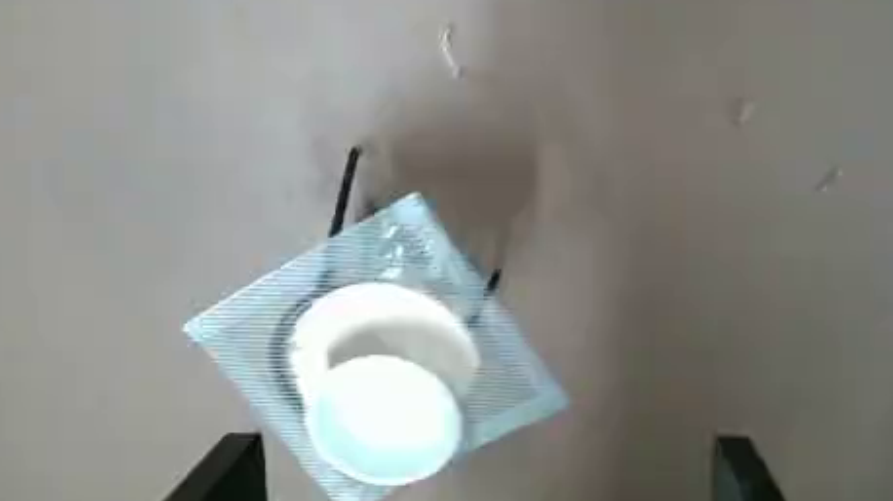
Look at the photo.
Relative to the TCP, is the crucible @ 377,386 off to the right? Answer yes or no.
no
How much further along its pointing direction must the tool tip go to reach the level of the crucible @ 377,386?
166 millimetres
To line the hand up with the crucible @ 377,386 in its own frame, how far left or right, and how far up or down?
63 millimetres to the left and 51 millimetres down
